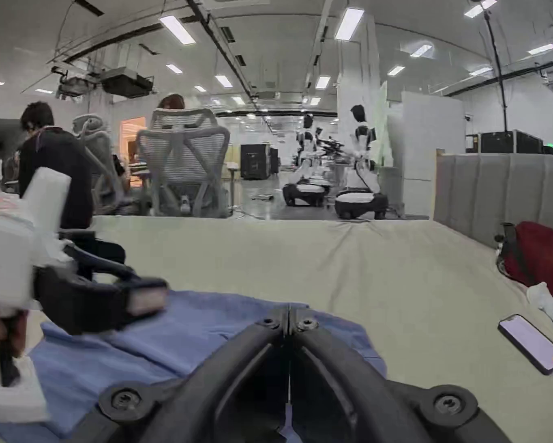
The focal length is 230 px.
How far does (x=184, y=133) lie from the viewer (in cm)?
102.3

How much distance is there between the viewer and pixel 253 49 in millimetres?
6037

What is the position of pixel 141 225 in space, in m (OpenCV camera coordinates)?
(-0.633, 0.029, 0.972)

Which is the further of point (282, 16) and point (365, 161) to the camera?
point (282, 16)

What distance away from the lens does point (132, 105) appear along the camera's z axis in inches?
231.01

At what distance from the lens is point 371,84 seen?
488.9 cm

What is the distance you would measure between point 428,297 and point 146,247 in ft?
2.781

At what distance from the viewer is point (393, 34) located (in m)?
4.568

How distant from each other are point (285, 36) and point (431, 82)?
4899 mm

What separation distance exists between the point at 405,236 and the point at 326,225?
341mm

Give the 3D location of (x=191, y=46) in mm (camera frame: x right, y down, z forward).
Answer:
(-2690, -5215, 5375)

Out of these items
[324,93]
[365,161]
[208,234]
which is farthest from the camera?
[324,93]

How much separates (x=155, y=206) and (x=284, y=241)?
2.996 feet

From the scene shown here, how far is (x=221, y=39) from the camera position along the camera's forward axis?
15.120ft

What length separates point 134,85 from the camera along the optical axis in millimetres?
5156

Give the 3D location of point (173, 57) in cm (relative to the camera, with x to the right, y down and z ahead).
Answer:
(-349.3, -525.4, 582.0)

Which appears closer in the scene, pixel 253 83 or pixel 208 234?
pixel 208 234

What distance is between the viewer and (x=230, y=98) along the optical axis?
7.395m

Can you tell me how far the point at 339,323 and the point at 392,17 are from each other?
23.501 ft

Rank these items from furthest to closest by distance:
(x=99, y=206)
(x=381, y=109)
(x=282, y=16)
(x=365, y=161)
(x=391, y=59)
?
1. (x=391, y=59)
2. (x=282, y=16)
3. (x=381, y=109)
4. (x=365, y=161)
5. (x=99, y=206)

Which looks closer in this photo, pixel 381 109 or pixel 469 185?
pixel 469 185

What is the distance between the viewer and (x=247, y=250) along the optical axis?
72.7cm

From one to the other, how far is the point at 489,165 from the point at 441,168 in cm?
33.8
